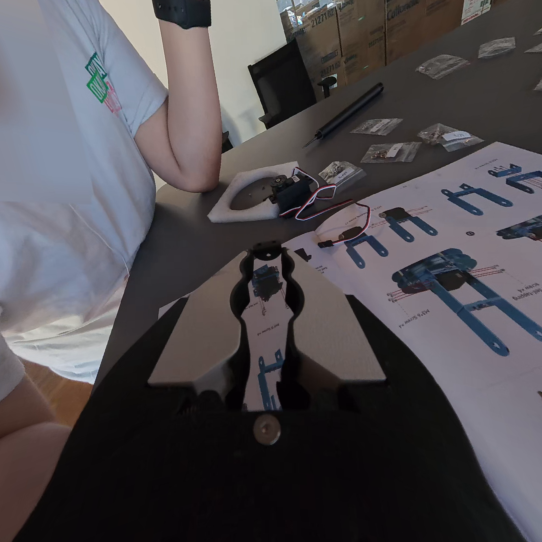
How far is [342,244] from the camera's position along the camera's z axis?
222 millimetres

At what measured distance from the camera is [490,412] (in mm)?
114

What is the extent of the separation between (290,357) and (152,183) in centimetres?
46.7

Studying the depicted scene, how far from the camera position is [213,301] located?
0.09m

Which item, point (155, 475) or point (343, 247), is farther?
point (343, 247)

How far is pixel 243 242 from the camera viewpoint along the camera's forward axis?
298mm

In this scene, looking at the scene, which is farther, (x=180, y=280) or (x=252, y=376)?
(x=180, y=280)

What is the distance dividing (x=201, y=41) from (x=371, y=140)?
0.26m

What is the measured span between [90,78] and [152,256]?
24.2cm

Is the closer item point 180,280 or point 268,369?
point 268,369

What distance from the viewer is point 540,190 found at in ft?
0.60

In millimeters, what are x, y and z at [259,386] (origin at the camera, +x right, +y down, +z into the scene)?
(-9, 89, 176)

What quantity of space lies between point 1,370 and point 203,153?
1.164ft

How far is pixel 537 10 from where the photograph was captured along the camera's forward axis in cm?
37.3

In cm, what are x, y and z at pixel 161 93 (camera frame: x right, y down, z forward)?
(-17.9, -28.8, 36.9)

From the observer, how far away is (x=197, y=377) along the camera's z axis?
0.211 ft

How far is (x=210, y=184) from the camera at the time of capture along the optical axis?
42.2 cm
